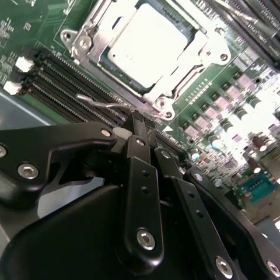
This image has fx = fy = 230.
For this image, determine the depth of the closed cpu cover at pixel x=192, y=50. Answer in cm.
~15.5 centimeters
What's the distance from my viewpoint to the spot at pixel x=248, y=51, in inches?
~6.4 inches
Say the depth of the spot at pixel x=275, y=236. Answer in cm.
~18.7 centimeters
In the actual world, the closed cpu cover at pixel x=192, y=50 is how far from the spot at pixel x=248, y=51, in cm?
~4.0 centimeters
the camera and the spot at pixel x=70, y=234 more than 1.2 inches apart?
yes
